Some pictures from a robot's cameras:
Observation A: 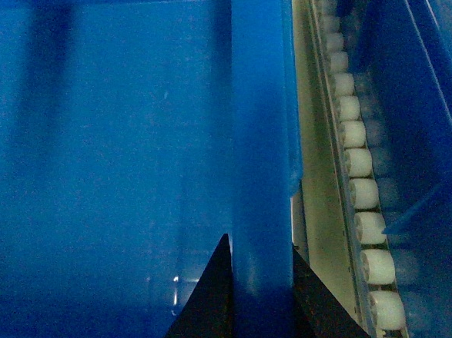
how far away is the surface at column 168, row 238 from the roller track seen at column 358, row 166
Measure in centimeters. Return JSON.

{"value_cm": 21.4}

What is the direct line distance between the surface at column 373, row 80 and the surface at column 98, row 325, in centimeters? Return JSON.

{"value_cm": 35.1}

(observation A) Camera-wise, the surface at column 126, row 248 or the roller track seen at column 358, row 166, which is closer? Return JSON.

{"value": "surface at column 126, row 248"}

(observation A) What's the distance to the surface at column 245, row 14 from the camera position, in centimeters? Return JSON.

{"value_cm": 9.2}

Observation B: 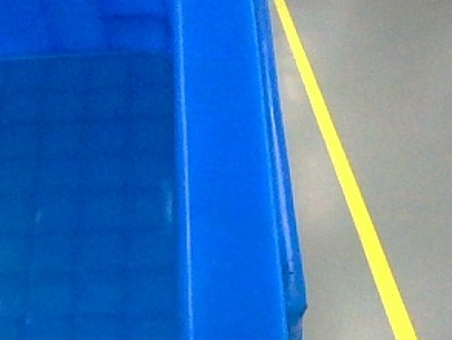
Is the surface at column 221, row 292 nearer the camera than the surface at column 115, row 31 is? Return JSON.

{"value": true}

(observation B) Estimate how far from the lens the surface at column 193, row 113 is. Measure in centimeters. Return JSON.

{"value_cm": 10.7}

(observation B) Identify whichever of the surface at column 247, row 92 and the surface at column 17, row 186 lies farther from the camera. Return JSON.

{"value": "surface at column 17, row 186"}

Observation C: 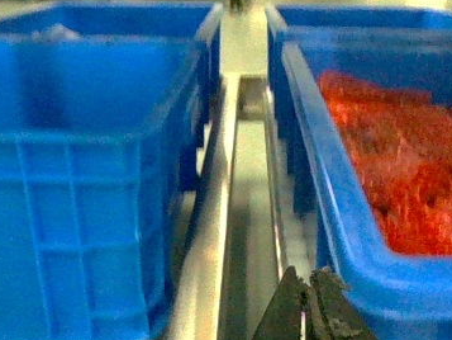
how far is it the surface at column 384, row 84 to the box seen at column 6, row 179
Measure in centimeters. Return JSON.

{"value_cm": 46.3}

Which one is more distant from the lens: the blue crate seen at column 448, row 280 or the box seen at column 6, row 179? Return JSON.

{"value": "box"}

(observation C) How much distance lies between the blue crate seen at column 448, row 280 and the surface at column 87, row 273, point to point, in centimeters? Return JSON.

{"value_cm": 24.2}

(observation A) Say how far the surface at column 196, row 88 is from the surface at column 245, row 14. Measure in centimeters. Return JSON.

{"value_cm": 18.8}

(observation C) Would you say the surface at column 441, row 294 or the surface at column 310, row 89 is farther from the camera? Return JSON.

{"value": "surface at column 310, row 89"}

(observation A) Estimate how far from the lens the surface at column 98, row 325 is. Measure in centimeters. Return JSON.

{"value_cm": 22.3}

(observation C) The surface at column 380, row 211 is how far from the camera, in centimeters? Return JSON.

{"value_cm": 38.9}

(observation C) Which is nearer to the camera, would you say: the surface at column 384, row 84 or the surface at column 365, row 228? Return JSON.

{"value": "surface at column 365, row 228"}

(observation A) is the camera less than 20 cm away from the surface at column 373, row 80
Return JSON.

{"value": false}

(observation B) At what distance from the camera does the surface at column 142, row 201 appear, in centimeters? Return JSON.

{"value_cm": 28.7}

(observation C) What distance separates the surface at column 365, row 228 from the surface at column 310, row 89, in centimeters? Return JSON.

{"value_cm": 20.5}

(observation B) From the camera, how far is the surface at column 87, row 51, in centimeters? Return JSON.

{"value_cm": 31.4}

